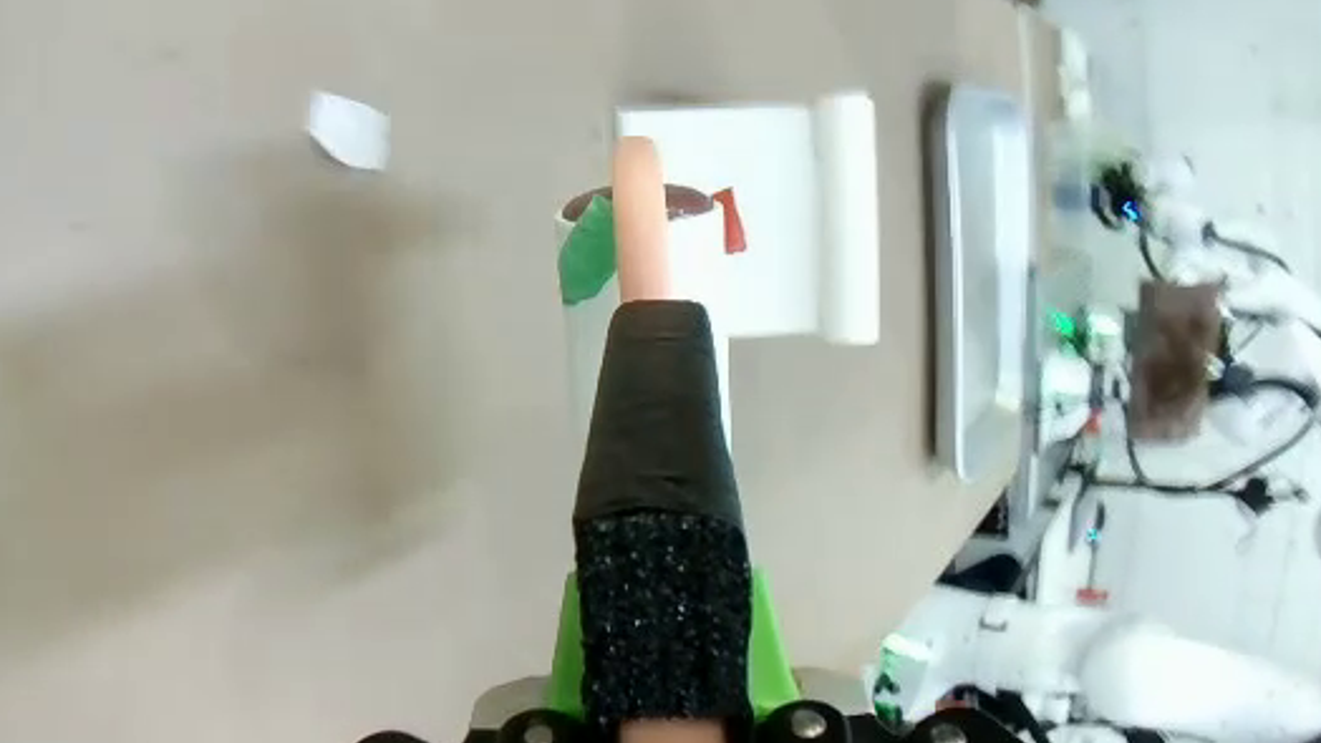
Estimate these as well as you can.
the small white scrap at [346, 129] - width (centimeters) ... 2.1
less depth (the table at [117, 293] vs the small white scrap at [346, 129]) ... table
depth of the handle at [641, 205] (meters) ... 0.191
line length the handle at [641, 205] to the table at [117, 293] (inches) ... 5.7
